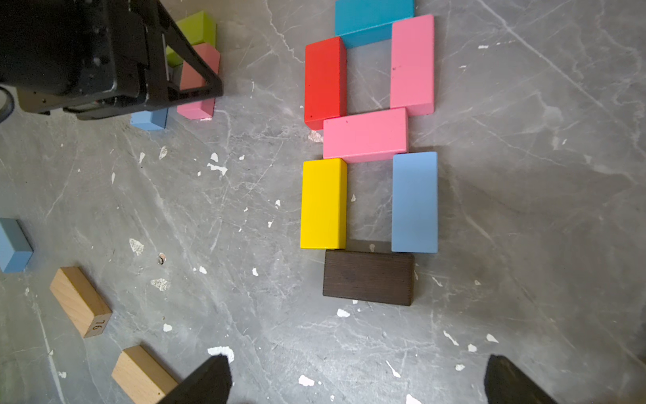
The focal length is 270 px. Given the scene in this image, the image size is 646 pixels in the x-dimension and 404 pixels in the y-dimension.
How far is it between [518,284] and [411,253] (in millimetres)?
65

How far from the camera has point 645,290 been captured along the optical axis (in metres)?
0.122

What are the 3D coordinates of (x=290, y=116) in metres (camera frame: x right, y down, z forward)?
(-0.025, -0.065, 0.232)

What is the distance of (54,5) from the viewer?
155 millimetres

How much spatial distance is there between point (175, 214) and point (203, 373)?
20.9 cm

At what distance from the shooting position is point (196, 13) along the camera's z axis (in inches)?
10.70

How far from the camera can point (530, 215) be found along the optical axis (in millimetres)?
150

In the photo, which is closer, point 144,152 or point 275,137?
point 275,137

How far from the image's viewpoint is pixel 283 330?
20.2cm

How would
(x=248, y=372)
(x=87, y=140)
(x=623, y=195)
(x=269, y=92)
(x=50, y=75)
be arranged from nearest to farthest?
(x=623, y=195)
(x=50, y=75)
(x=248, y=372)
(x=269, y=92)
(x=87, y=140)

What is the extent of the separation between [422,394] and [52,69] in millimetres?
269

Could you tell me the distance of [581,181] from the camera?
142mm

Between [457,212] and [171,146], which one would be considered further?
[171,146]

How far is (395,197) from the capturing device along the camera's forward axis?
0.170 metres

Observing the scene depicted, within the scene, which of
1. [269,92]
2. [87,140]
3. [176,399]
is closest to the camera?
[176,399]

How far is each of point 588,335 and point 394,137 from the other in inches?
6.05

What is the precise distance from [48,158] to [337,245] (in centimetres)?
38.1

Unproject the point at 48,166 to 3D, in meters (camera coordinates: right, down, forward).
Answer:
(-0.317, -0.037, 0.354)

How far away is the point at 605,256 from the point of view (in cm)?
13.2

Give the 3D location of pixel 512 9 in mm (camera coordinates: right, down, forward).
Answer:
(128, -121, 174)

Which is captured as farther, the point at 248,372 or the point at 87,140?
the point at 87,140

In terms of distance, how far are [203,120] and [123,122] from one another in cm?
10.9

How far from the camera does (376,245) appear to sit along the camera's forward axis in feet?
0.606
